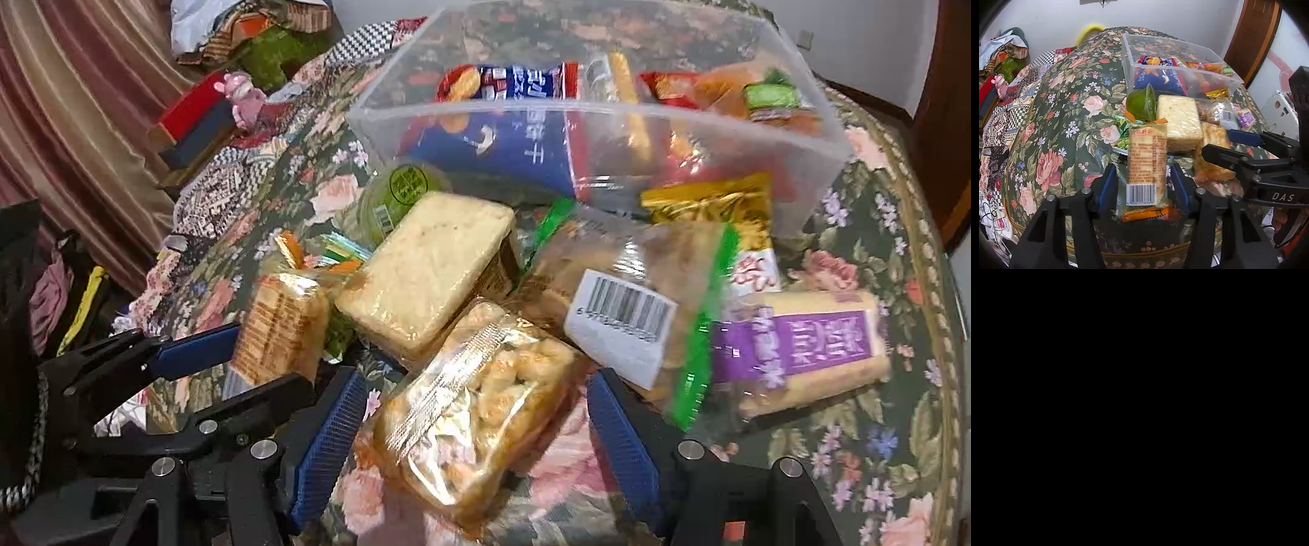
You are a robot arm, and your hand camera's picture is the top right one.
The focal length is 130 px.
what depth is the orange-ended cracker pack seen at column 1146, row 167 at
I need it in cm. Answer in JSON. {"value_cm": 10.8}
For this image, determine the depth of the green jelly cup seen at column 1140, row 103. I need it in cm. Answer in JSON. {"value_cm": 16.9}
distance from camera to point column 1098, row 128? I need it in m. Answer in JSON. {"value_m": 0.168}
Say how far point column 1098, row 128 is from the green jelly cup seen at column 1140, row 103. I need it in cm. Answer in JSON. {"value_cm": 6.7}
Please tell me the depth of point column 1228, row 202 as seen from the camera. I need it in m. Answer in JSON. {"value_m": 0.061}
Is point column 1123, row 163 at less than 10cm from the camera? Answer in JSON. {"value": false}
